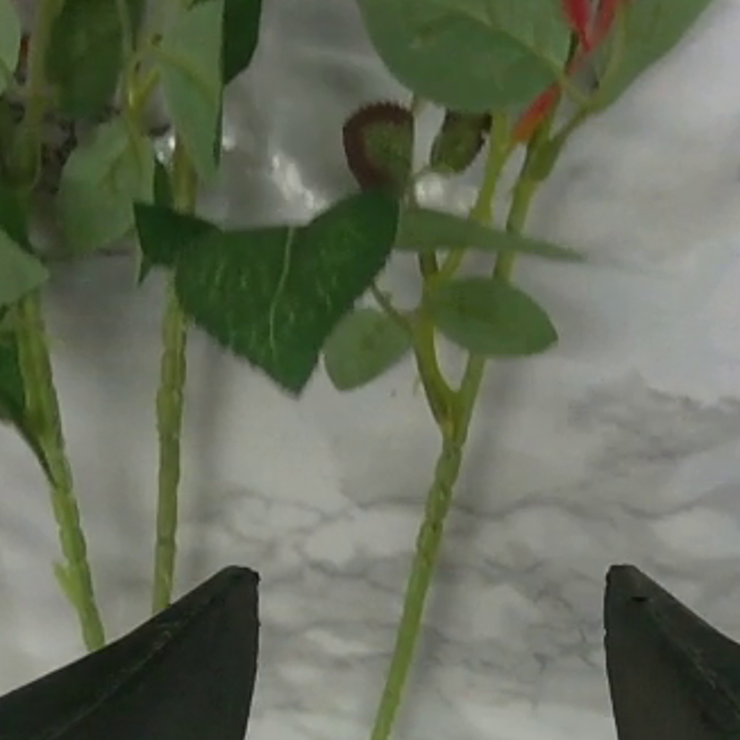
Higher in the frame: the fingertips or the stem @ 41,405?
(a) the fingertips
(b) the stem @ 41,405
(b) the stem @ 41,405
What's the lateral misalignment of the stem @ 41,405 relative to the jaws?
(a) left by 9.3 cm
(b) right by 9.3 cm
(a) left by 9.3 cm
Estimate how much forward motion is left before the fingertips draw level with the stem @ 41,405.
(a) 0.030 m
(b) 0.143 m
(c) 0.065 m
(c) 0.065 m
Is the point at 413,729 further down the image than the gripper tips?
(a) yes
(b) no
(a) yes
